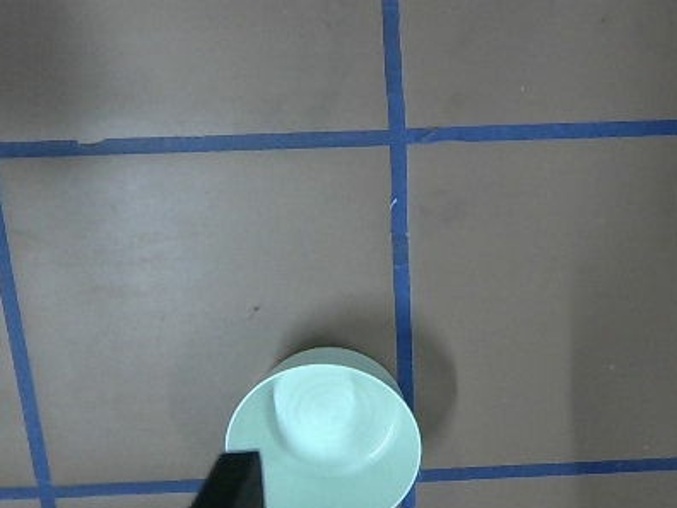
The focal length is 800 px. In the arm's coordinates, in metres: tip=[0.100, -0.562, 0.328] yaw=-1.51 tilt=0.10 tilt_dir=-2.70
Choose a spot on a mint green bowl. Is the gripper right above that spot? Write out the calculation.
Mint green bowl: pixel (329, 425)
Where the gripper would land: (440, 164)
Offset right in the image ≈ -0.077 m
Offset up in the image ≈ -0.176 m
Image right, in the arm's axes = (cos(yaw), sin(yaw)) = (cos(-1.51), sin(-1.51)) = (0.061, -0.998)
Image up, in the arm's axes = (-sin(yaw), cos(yaw)) = (0.998, 0.061)
Move = offset right × image right + offset up × image up = -0.077 × (0.061, -0.998) + (-0.176) × (0.998, 0.061) = (-0.180, 0.066) m
Target = tip + move = (0.100, -0.562) + (-0.180, 0.066) = (-0.080, -0.496) m
Length of the move = √((-0.180)² + 0.066²) = 0.192 m
Lined up (within 0.02 m)? 0.192 ≥ 0.02, so no
